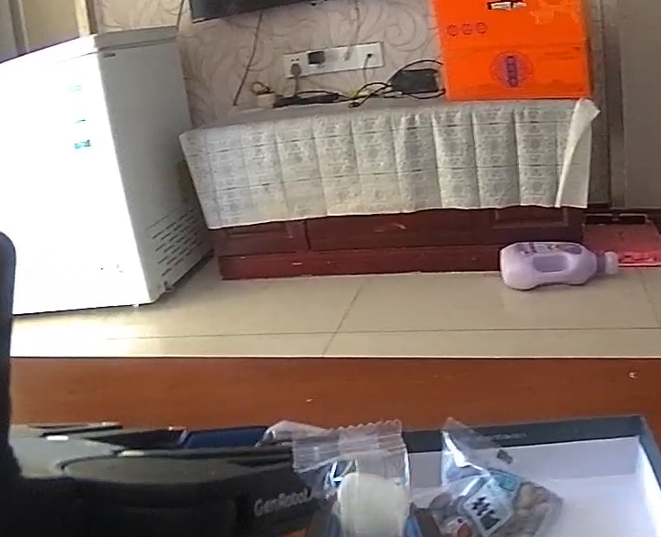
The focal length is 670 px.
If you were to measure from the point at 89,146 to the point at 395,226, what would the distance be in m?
0.979

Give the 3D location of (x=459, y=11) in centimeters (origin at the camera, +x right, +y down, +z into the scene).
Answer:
(34.6, -72.8, 175.9)

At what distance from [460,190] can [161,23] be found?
139.8cm

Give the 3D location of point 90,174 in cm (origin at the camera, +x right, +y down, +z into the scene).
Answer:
(-74.7, -30.8, 199.9)

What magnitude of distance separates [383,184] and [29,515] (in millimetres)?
1913

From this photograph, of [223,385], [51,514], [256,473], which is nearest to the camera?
[51,514]

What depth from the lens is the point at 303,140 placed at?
6.651ft

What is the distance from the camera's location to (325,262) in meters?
2.170

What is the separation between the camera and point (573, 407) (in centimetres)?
45.5

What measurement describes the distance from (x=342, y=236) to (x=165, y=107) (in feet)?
2.563

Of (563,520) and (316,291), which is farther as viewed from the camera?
(316,291)

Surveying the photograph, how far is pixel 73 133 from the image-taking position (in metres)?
1.960

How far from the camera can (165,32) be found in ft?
7.424

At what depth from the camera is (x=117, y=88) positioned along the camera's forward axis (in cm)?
196.8

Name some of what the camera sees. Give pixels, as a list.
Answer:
- white ball [372, 507]

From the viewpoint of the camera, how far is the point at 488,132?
72.65 inches

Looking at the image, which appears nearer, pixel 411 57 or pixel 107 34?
pixel 107 34

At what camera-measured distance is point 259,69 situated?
2.429 metres
